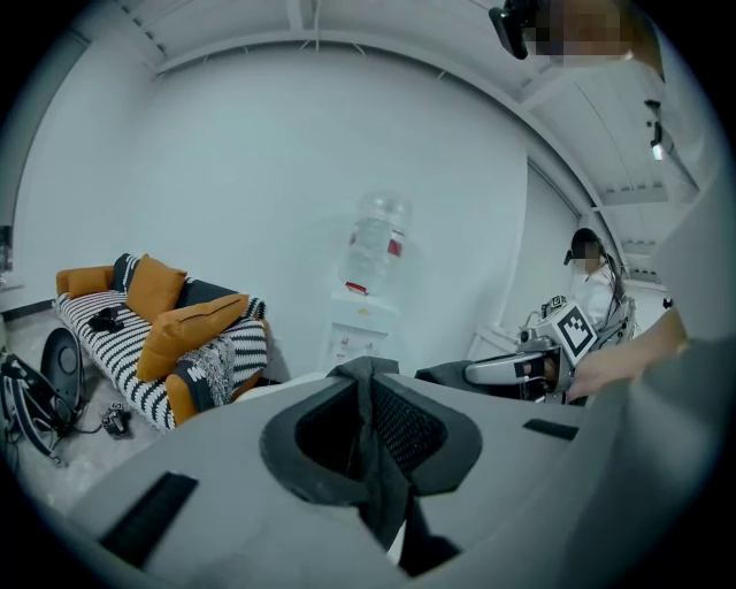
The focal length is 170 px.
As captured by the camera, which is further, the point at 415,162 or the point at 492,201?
the point at 492,201

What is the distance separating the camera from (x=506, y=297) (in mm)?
1148

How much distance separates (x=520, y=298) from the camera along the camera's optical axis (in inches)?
46.72

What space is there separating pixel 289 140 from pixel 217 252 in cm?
83.6

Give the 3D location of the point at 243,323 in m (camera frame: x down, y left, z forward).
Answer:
(0.168, 0.634, 0.781)

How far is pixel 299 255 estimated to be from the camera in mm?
956

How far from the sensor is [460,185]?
976 millimetres

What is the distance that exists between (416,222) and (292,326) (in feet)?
3.261

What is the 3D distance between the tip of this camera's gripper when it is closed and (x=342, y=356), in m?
0.705

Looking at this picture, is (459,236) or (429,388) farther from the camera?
(459,236)

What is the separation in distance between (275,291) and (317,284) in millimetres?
267

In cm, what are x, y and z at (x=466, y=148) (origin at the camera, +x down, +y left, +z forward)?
(-102.7, -72.4, 93.0)

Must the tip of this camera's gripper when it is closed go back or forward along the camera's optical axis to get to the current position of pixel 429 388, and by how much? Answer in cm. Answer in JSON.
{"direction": "back", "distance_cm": 2.5}

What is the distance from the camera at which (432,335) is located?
1.118 metres

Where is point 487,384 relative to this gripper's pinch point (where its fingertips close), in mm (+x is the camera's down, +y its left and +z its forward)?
(64, -144, 66)

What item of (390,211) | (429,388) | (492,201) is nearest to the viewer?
(429,388)

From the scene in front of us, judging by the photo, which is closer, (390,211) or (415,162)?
(390,211)

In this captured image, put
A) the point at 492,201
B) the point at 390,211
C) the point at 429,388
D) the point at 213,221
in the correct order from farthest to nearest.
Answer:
the point at 492,201, the point at 213,221, the point at 390,211, the point at 429,388

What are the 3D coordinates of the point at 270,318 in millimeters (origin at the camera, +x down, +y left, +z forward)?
(166, 591, 994)

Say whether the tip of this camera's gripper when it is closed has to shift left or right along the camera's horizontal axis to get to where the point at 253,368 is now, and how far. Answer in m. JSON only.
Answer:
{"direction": "left", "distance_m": 0.550}

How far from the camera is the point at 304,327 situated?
102.2 cm

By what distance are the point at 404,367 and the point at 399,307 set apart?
0.441 m

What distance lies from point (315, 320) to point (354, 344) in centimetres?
38.2

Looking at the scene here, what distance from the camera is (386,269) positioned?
2.445 feet

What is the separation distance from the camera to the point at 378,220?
70.3 cm

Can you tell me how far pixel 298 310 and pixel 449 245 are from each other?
3.375ft

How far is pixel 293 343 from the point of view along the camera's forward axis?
1032 mm
